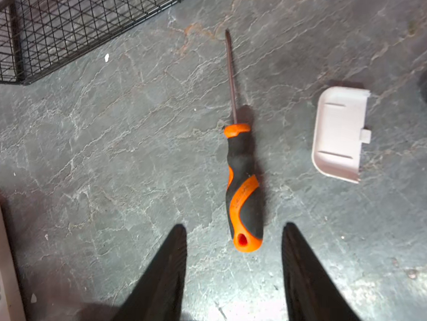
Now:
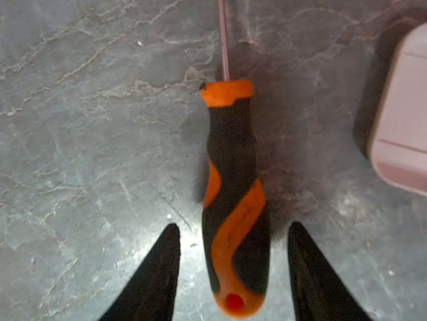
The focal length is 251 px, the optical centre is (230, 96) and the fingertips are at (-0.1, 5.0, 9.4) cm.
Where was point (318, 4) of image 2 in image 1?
[280, 82]
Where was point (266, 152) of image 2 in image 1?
[261, 163]
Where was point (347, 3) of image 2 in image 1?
[295, 81]
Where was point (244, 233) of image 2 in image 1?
[245, 198]
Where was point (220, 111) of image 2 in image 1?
[232, 139]
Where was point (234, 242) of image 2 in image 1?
[240, 203]
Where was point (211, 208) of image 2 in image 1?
[229, 188]
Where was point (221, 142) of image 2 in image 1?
[232, 155]
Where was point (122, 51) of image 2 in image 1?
[186, 114]
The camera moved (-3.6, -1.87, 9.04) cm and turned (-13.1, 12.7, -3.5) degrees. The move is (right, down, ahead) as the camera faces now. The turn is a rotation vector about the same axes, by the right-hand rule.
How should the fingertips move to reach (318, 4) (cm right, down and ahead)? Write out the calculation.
Same point in image 1: (280, 82)
Lens distortion: small
Without the rotation = (280, 82) rotated by (13.1, -12.7, 3.5) degrees = (227, 25)
Shift in x = 227 - 318 = -91 px
Pixels from centre = 227 - 230 = -3 px
Depth = (focal length * move right - pixels from centre * move ahead) / shift = (251 * (-3.6) - (-3) * 9.04) / (-91) = (-903.6 - (-27.12)) / (-91) = -876.48 / (-91) = 9.6 cm
Right of the camera ≈ 3.4 cm
Down from the camera ≈ -3.3 cm
From the fingertips = (right, down, depth) - fingertips = (3.4, -3.3, 9.6) - (-0.1, 5.0, 9.4) = (3.5, -8.3, 0.2) cm
Between the fingers? no
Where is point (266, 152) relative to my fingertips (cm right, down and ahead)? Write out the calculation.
Same point in image 1: (261, 163)
Lens distortion: small
Without the rotation = (261, 163) rotated by (13.1, -12.7, 3.5) degrees = (203, 104)
Shift in x = 203 - 266 = -63 px
Pixels from centre = 203 - 230 = -27 px
Depth = (focal length * move right - pixels from centre * move ahead) / shift = (251 * (-3.6) - (-27) * 9.04) / (-63) = (-903.6 - (-244.08)) / (-63) = -659.52 / (-63) = 10.5 cm
Right of the camera = (x - centre x) * depth / focal length = (266 - 230) * 10.5 / 251 = 1.5 cm
Down from the camera = (y - centre y) * depth / focal length = (152 - 96) * 10.5 / 251 = 2.3 cm
From the fingertips = (right, down, depth) - fingertips = (1.5, 2.3, 10.5) - (-0.1, 5.0, 9.4) = (1.6, -2.7, 1.1) cm
Between the fingers? no
